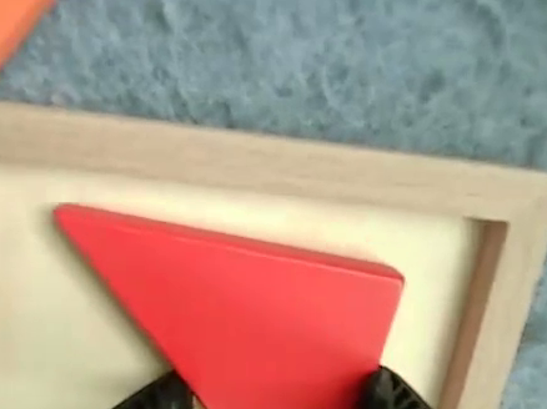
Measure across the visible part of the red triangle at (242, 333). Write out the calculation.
True size ≈ 4.0 cm
Opposite edges: (184, 379), (340, 256)
Apparent size = sqrt((340 - 184)^2 + (379 - 256)^2) = 199 px
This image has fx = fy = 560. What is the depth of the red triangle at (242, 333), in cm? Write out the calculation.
Distance from the camera = focal length * true size / apparent size = 560 * 4.0 / 199 = 11.3 cm
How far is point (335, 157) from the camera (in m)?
0.108
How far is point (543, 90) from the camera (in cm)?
10.9
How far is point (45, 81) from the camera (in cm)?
10.5
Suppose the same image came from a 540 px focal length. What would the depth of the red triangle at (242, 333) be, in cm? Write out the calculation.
Distance from the camera = focal length * true size / apparent size = 540 * 4.0 / 199 = 10.9 cm
